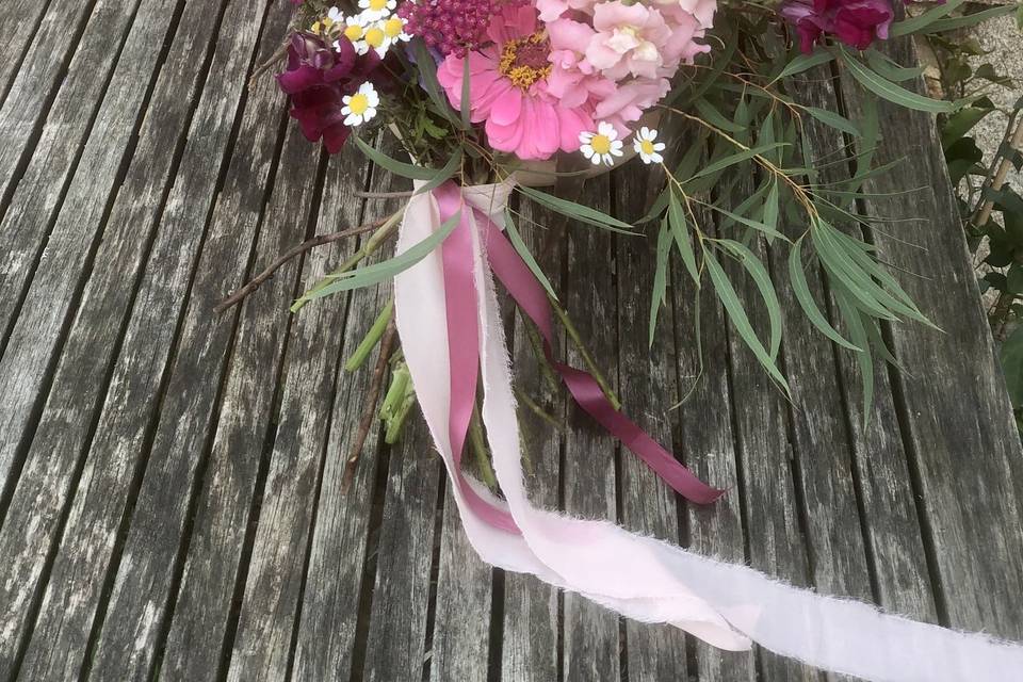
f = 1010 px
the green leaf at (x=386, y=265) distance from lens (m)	0.51
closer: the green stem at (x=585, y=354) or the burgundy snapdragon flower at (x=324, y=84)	burgundy snapdragon flower
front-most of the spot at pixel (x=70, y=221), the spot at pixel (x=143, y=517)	spot at pixel (x=143, y=517)
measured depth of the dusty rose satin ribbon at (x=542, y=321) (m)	0.64
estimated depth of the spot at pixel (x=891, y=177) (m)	0.74
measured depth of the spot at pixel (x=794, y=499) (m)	0.64
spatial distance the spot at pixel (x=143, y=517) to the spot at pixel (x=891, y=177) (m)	0.57
